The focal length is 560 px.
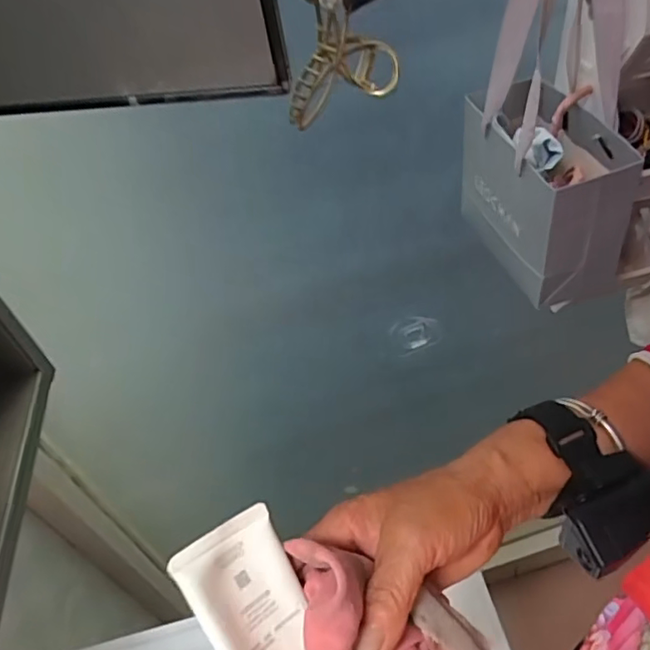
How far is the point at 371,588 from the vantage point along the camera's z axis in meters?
0.238

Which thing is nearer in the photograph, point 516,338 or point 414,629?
point 414,629

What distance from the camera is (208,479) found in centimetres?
80.1

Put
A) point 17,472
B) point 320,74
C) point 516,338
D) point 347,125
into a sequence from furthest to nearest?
point 516,338 → point 347,125 → point 17,472 → point 320,74

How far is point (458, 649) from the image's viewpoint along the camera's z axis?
25.5 cm

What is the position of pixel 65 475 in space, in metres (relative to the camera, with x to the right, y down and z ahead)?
(-0.298, 0.177, 0.688)

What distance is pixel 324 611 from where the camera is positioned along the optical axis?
0.704 ft

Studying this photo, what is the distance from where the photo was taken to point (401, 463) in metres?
0.842

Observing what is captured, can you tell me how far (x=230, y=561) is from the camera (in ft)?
0.759

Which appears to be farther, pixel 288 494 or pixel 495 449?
pixel 288 494

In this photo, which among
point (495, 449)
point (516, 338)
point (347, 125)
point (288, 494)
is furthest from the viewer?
point (288, 494)

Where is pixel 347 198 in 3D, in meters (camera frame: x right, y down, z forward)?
(0.024, -0.116, 0.534)

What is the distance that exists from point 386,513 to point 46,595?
21.92 inches

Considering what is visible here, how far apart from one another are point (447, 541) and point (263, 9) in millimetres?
271

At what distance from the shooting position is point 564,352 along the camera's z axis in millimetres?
690

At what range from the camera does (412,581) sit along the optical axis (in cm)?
23.7

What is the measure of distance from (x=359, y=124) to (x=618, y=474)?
345mm

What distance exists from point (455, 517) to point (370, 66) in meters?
0.281

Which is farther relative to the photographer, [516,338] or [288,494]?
[288,494]

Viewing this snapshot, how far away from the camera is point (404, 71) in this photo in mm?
451

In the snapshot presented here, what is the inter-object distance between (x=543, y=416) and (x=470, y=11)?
11.90 inches

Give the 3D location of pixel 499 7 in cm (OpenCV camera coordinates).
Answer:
(13.5, -24.0, 43.5)

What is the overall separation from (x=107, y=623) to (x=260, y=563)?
613 millimetres
